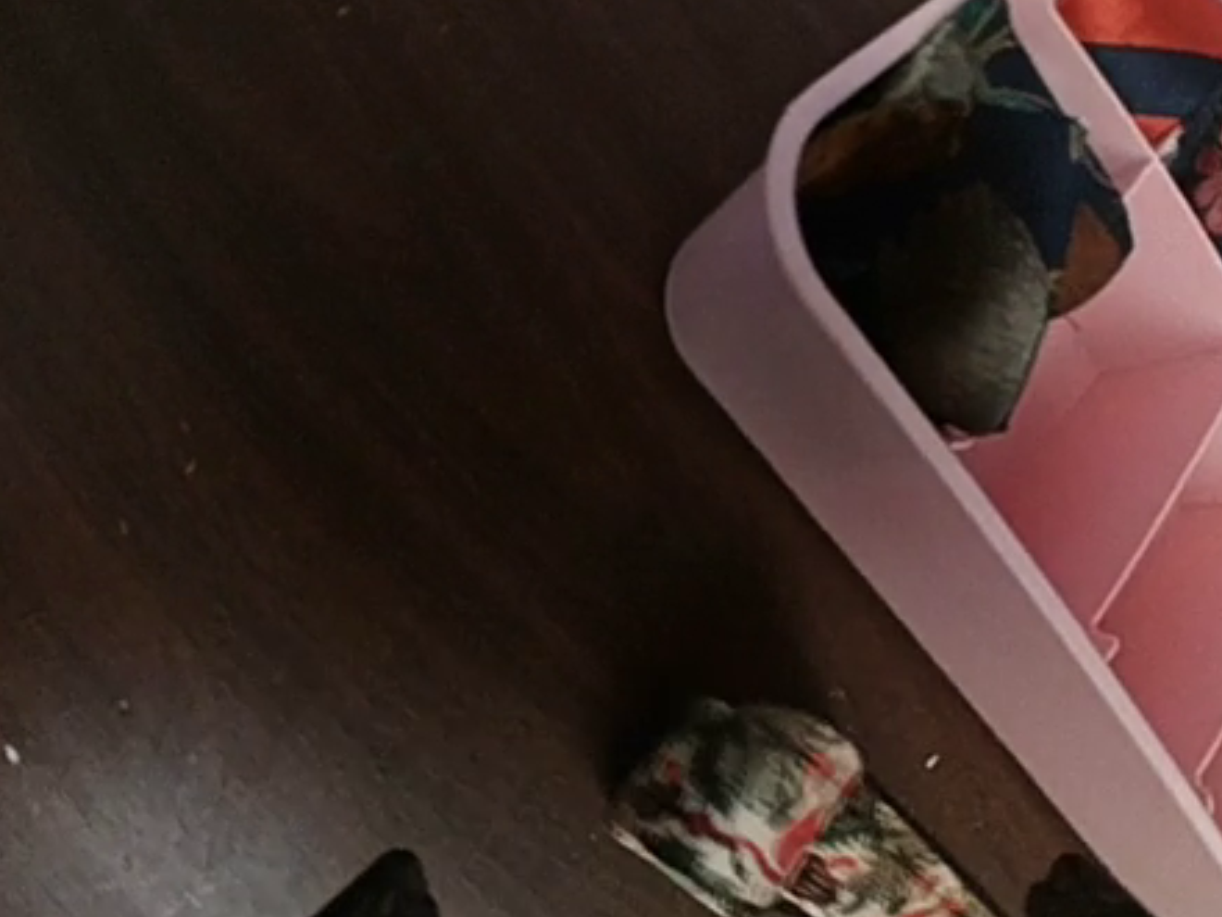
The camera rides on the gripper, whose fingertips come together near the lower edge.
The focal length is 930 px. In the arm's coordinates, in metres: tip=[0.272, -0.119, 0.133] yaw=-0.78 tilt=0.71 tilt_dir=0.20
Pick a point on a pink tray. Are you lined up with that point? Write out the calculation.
Pink tray: pixel (1217, 634)
Going straight down, the gripper lands at: (506, 725)
Error right in the image ≈ 0.185 m
Error up in the image ≈ 0.015 m
Image right, in the arm's axes = (cos(yaw), sin(yaw)) = (cos(-0.78), sin(-0.78)) = (0.711, -0.703)
Image up, in the arm's axes = (-sin(yaw), cos(yaw)) = (0.703, 0.711)
Move = error right × image right + error up × image up = 0.185 × (0.711, -0.703) + 0.015 × (0.703, 0.711) = (0.142, -0.119) m
Target = tip + move = (0.272, -0.119) + (0.142, -0.119) = (0.414, -0.238) m
Length of the move = √(0.142² + (-0.119)²) = 0.185 m
Lined up (within 0.02 m)? 0.185 ≥ 0.02, so no
